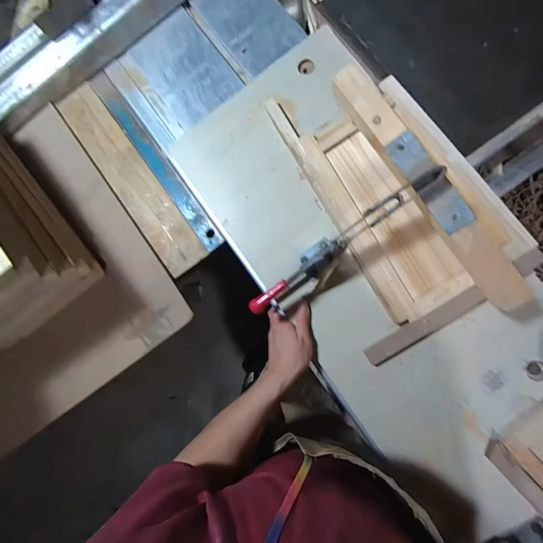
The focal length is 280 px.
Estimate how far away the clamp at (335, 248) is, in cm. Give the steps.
Edge pixels: (273, 308), (436, 165)
True size: about 35.9 cm
Size in pixels = sqrt((436 - 273)^2 + (308 - 165)^2) = 217 px
Depth = focal length * true size / size in pixels = 280 * 35.9 / 217 = 46.3 cm
